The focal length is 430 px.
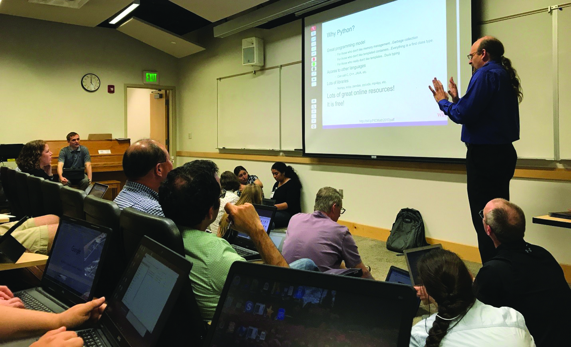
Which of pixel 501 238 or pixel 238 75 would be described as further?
pixel 238 75

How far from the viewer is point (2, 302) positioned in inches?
51.5

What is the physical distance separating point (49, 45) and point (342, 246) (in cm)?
726

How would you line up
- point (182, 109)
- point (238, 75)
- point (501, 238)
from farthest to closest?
1. point (182, 109)
2. point (238, 75)
3. point (501, 238)

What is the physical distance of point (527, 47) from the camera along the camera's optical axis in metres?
3.65

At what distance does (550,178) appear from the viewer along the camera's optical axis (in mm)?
3533

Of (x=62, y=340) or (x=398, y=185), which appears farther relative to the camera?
(x=398, y=185)

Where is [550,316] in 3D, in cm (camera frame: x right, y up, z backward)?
(102, -55, -164)

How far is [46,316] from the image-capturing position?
1.18 m

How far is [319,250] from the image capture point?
234 centimetres

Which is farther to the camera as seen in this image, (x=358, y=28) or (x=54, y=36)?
(x=54, y=36)

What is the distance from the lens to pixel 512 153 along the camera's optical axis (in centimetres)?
294

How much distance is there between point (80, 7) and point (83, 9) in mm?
162

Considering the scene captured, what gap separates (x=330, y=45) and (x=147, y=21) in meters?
3.65

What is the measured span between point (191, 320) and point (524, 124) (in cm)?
360

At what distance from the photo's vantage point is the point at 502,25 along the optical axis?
12.5ft

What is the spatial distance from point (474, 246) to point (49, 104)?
7147 millimetres

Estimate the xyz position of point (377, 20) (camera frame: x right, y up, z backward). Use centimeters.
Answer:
(102, 170, -474)

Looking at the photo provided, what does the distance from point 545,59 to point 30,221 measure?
3959 millimetres

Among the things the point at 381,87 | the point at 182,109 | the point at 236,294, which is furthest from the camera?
the point at 182,109

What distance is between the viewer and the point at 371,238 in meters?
5.07

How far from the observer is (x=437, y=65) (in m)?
4.19

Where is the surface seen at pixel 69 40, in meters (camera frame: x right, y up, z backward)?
(-3.89, 2.39, -7.65)
